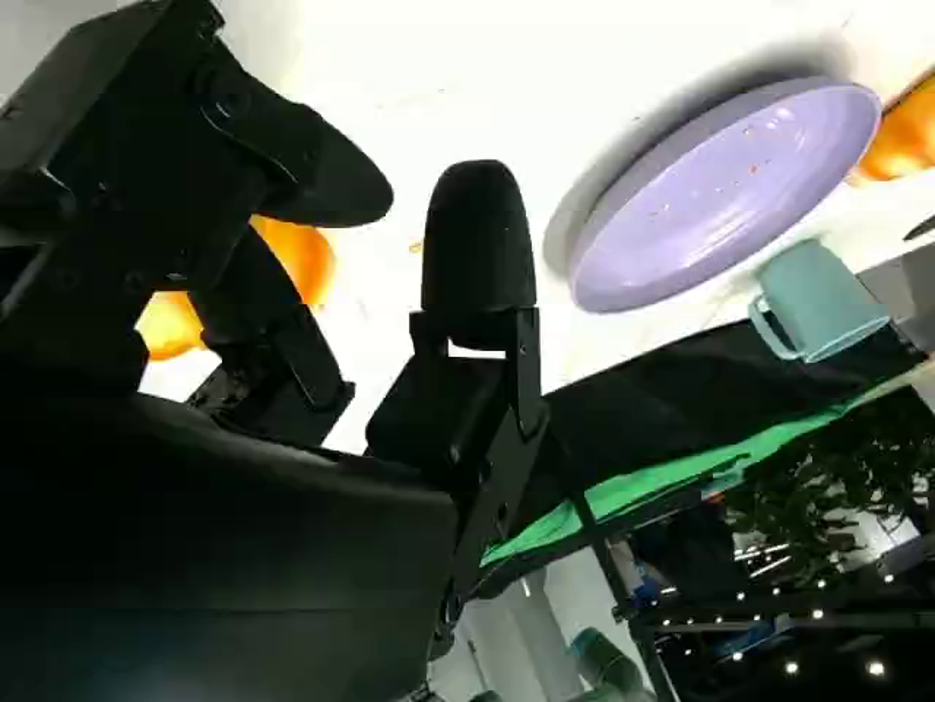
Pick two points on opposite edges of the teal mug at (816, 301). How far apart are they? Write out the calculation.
True size ≈ 9.1 cm
Edge pixels: (767, 342), (851, 273)
Size in pixels = √((851 - 767)² + (342 - 273)²) = 109 px
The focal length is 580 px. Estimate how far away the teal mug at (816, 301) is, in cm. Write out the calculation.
Depth = focal length × true size / size in pixels = 580 × 9.1 / 109 = 48.4 cm
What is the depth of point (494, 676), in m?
1.791
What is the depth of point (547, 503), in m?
0.936
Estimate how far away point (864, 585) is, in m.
4.465
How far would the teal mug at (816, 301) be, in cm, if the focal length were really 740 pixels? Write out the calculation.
Depth = focal length × true size / size in pixels = 740 × 9.1 / 109 = 61.8 cm
